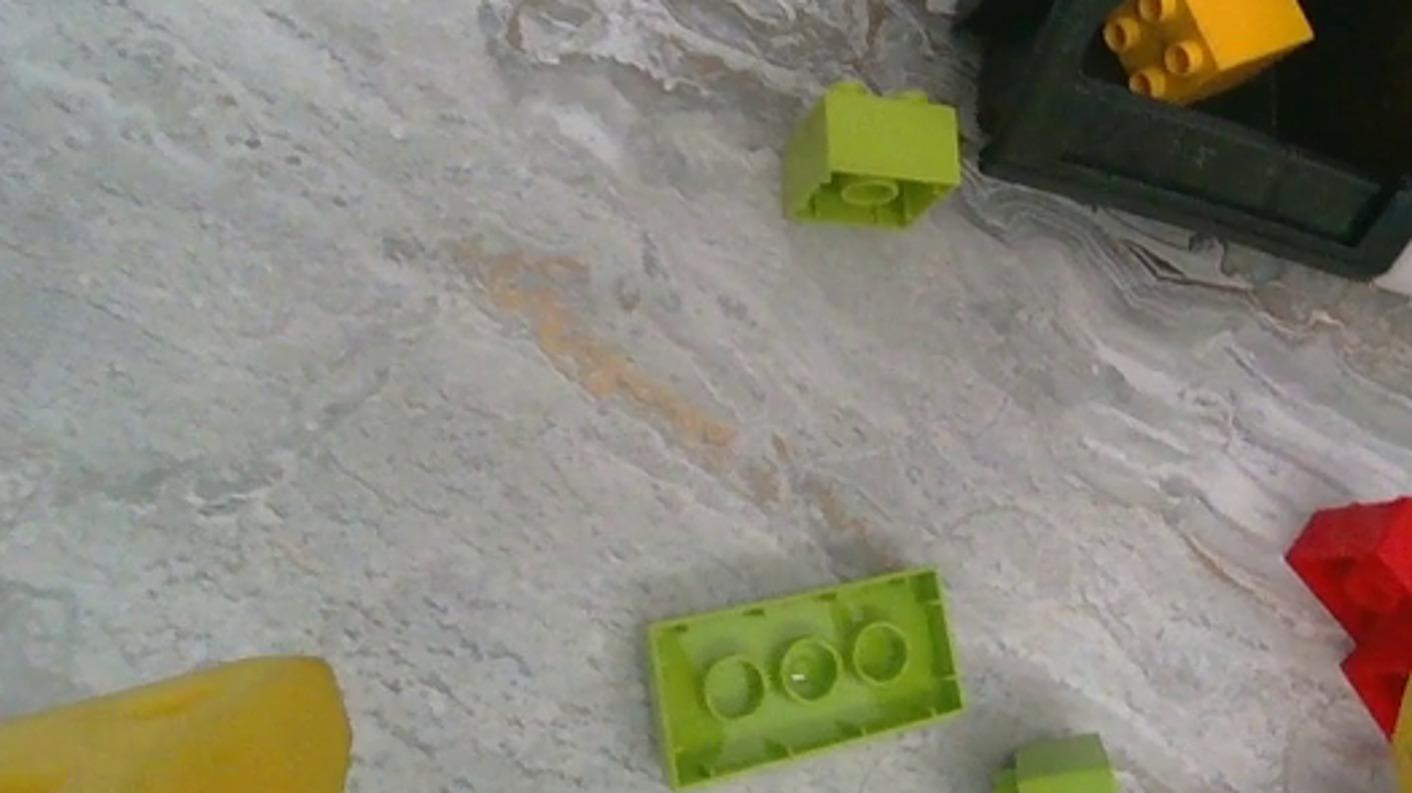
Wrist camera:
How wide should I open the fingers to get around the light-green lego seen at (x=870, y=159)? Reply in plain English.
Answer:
I'd put it at 4.1 cm.
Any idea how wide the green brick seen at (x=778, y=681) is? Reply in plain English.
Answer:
Just about 3.2 cm.
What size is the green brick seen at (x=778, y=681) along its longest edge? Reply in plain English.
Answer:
Best guess, 6.3 cm.
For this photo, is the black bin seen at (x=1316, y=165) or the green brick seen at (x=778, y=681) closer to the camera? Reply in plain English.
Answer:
Closer: the green brick
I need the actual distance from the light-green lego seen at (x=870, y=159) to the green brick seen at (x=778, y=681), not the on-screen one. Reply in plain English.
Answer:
Straight line: 11.1 cm.
